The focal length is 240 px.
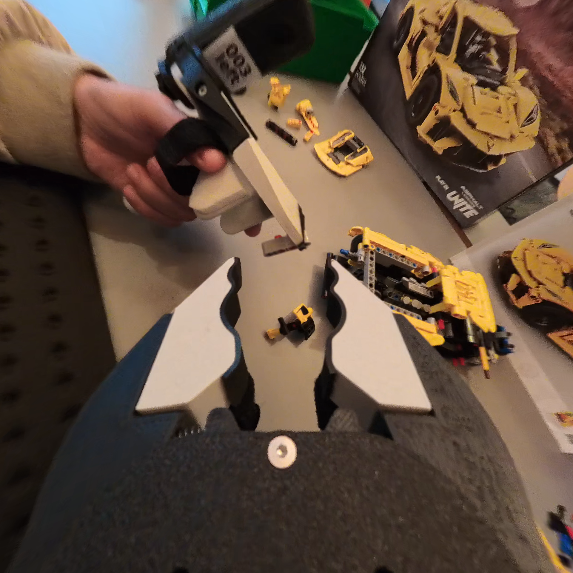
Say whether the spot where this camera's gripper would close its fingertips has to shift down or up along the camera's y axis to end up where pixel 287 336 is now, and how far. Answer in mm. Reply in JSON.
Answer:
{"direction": "down", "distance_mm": 64}

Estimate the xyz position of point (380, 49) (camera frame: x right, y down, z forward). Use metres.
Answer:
(0.168, -0.427, 0.433)

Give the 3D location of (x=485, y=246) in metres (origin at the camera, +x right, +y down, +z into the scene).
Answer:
(0.273, -0.055, 0.330)

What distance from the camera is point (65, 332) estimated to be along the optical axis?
16.4cm

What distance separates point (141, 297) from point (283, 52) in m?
0.226

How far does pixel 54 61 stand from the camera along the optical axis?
168mm

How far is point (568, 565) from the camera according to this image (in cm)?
22.9

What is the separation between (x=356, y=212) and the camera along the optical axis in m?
0.348

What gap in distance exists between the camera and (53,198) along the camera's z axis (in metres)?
0.199

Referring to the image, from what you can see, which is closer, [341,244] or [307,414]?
[307,414]

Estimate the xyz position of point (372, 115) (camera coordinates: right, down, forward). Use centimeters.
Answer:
(17.2, -34.3, 48.2)

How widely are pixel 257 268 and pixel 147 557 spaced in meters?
0.228

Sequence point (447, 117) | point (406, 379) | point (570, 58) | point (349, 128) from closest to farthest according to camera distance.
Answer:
point (406, 379) → point (570, 58) → point (447, 117) → point (349, 128)

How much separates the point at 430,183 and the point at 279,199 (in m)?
0.420

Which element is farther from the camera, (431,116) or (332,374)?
(431,116)

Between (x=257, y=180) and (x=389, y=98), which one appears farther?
(x=389, y=98)

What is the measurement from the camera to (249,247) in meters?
0.265

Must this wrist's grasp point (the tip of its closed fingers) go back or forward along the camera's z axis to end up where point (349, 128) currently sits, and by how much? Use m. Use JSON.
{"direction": "forward", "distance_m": 0.287}

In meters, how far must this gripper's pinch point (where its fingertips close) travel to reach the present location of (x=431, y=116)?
0.441

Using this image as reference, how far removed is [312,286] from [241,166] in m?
0.160

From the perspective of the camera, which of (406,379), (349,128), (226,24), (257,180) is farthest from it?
(349,128)

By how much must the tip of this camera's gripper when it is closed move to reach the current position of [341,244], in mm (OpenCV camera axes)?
(72, -39, 159)

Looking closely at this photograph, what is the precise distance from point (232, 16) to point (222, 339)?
0.710 feet

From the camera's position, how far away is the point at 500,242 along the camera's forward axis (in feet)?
1.034

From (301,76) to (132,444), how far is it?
600 millimetres

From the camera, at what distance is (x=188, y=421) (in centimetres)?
6.2

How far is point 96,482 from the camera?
0.049 metres
